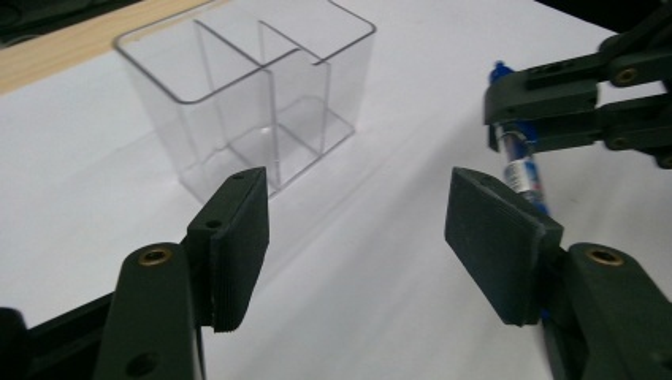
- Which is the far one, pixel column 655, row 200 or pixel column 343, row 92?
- Pixel column 655, row 200.
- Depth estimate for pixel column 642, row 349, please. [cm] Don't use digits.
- Five centimetres.
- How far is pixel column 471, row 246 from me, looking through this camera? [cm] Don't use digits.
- Nine centimetres.
